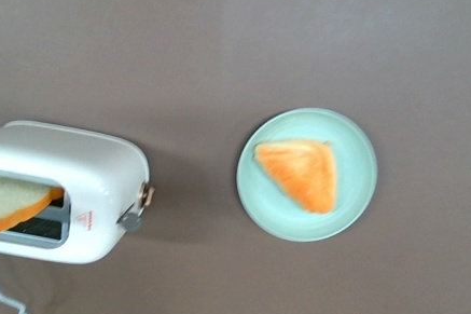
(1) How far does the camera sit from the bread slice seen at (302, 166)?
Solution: about 581 millimeters
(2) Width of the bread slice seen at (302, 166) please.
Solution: about 96 millimeters
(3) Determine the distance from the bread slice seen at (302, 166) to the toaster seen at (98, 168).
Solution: about 269 millimeters
